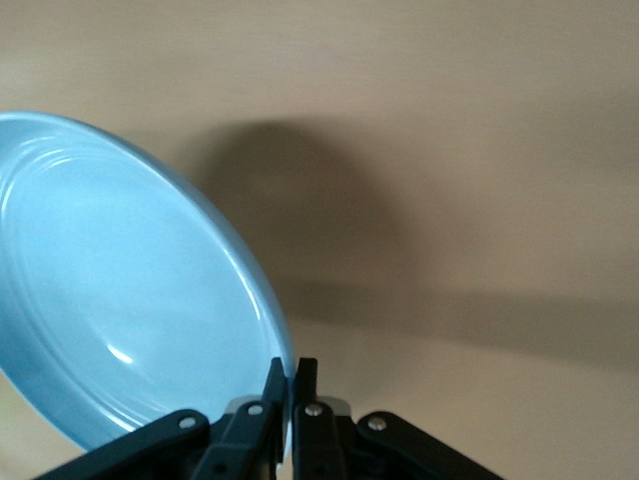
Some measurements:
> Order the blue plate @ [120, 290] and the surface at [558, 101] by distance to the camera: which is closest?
The surface at [558, 101] is closest.
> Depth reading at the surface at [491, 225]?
About 18.2 centimeters from the camera.
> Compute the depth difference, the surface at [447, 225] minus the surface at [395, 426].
By about 8.1 centimeters.
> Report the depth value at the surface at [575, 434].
I'd estimate 20.7 centimeters.
